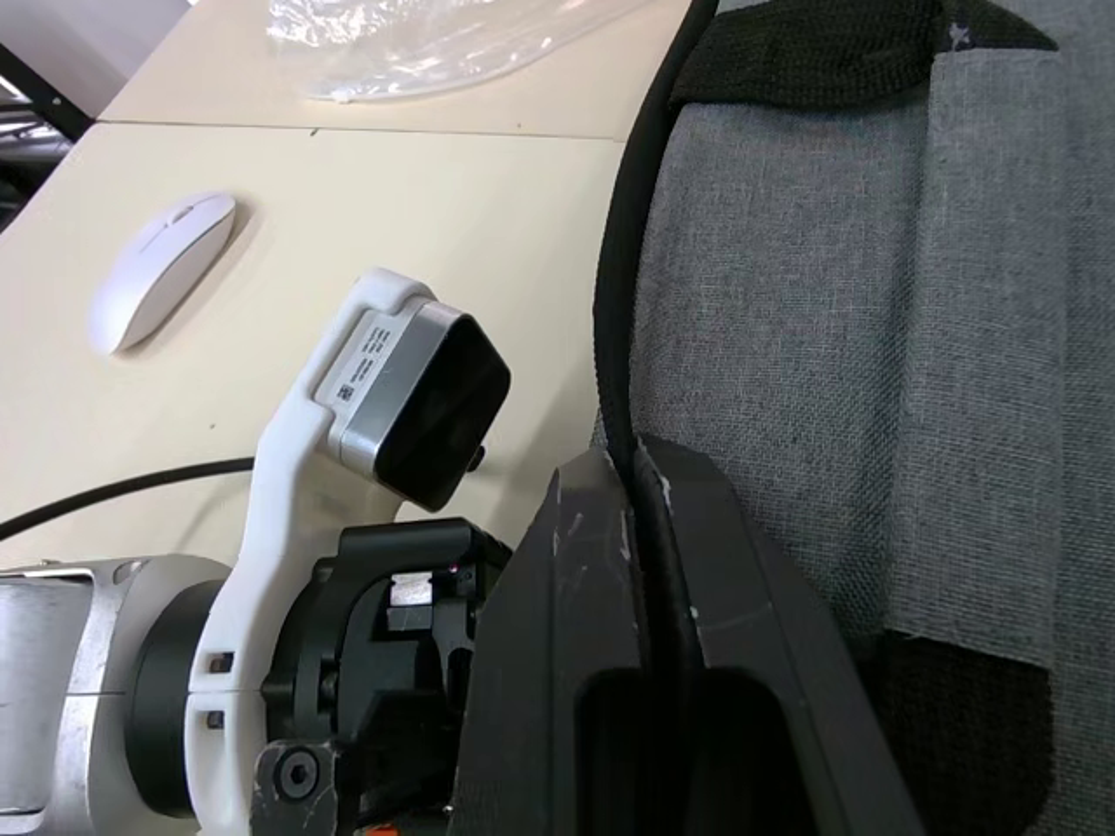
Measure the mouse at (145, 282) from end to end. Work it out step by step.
Physical size: about 11.3 cm
Edges: (92, 344), (223, 193)
Size in the image = sqrt((223 - 92)^2 + (344 - 193)^2) = 200 px
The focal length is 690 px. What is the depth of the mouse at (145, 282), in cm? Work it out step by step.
Depth = focal length * physical size / size in the image = 690 * 11.3 / 200 = 39.0 cm
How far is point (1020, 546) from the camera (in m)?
0.080
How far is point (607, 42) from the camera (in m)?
0.334
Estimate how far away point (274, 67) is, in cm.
48.7
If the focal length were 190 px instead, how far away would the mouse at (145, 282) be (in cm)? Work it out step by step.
Depth = focal length * physical size / size in the image = 190 * 11.3 / 200 = 10.7 cm
